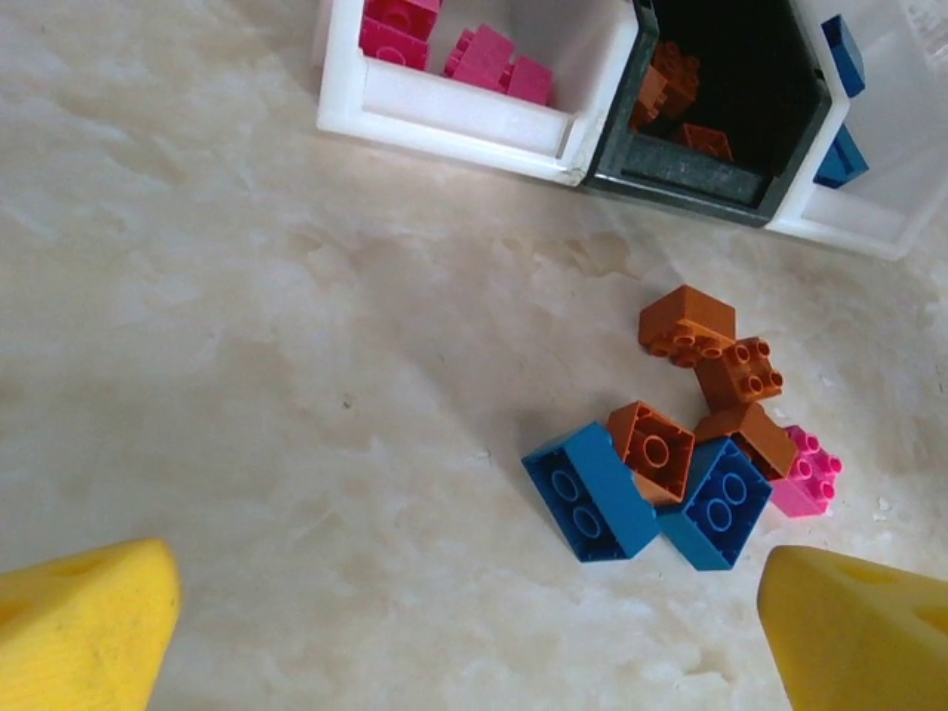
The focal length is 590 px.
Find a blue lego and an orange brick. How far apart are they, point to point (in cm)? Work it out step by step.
Blue lego: pixel (608, 522), depth ≈ 20.8 cm
Orange brick: pixel (689, 326), depth ≈ 26.3 cm
Offset across the image ≈ 8.9 cm
Depth offset = 26.3 − 20.8 = 5.5 cm
Total distance = √(offset across the image² + depth offset²) = √(8.9² + 5.5²) = 10.5 cm
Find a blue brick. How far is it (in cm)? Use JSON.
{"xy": [848, 55], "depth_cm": 35.0}
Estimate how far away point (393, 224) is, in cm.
25.2
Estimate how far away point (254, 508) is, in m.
0.192
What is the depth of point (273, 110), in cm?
24.7
